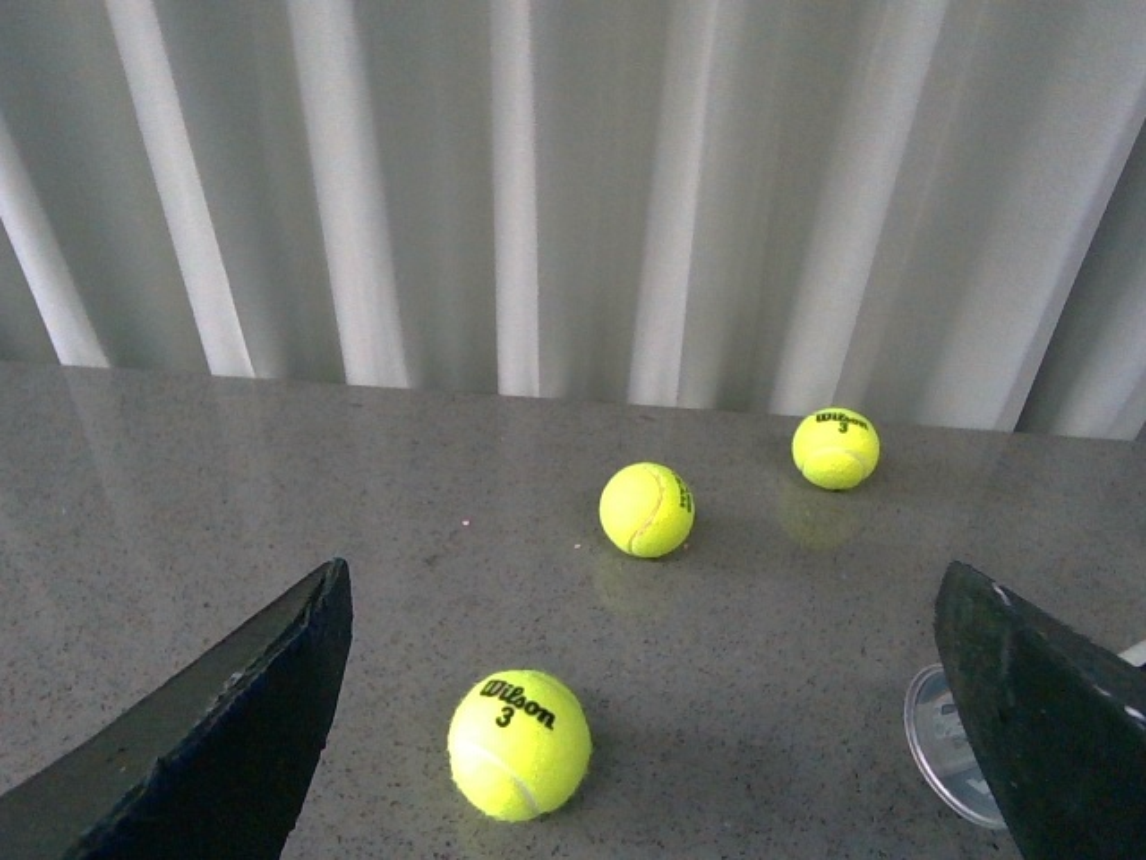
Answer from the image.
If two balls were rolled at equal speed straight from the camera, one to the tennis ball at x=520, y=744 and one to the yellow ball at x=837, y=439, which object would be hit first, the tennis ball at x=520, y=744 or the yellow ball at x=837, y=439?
The tennis ball.
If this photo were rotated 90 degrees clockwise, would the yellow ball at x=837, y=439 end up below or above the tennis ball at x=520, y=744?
Below.
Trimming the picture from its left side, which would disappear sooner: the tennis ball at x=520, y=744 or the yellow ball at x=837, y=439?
The tennis ball.
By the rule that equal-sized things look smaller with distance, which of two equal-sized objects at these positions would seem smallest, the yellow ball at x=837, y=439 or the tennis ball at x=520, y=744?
The yellow ball.
